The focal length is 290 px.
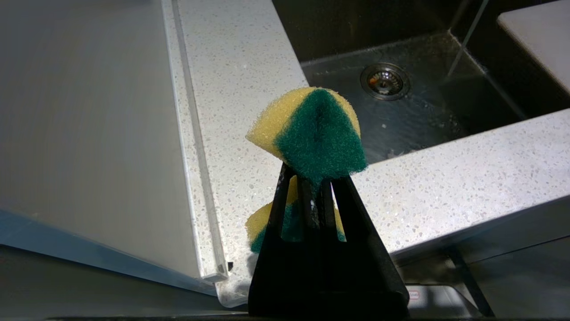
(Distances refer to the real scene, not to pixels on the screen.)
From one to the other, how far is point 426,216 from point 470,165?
88 mm

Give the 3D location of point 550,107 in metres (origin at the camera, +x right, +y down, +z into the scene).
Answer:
(0.534, -0.115, 0.579)

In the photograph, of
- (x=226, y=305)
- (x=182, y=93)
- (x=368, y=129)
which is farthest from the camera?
(x=368, y=129)

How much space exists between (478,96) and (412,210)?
1.712 ft

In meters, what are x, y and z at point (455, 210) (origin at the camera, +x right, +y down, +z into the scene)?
(0.181, 0.049, 0.307)

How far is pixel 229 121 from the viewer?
1.228 feet

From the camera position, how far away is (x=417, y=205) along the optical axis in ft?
1.016

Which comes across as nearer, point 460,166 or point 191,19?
point 460,166

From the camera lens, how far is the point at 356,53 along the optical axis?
729 mm

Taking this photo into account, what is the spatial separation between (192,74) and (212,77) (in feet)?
0.103

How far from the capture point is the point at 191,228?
0.296 metres

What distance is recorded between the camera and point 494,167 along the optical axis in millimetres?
329

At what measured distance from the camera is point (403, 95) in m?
0.680

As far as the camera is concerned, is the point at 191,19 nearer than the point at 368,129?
Yes

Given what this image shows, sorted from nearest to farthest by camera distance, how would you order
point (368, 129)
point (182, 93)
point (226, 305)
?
point (226, 305)
point (182, 93)
point (368, 129)

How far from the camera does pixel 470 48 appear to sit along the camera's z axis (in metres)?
0.727

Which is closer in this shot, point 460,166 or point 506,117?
point 460,166

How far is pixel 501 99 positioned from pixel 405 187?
0.533 metres

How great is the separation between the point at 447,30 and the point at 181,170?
2.555 feet

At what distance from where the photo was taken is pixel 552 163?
1.081ft

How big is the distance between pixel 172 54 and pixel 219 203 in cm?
24.7

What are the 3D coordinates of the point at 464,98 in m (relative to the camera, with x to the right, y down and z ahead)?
(0.416, -0.153, 0.668)

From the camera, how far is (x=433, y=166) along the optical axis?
1.085ft
